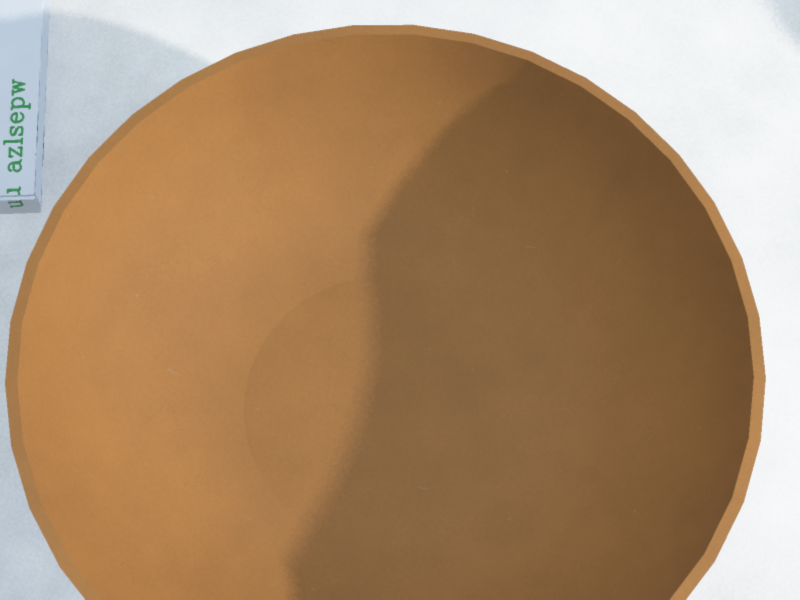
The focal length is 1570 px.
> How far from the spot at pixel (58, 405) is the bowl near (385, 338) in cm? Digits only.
9.3
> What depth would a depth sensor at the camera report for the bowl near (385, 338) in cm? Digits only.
43.8
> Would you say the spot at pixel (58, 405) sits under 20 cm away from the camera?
No.
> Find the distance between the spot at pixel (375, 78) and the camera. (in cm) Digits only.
43.3
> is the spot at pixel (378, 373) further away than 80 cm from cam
No.
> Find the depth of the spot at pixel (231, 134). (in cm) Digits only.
43.1
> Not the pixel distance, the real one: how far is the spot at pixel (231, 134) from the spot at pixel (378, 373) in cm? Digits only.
7.7
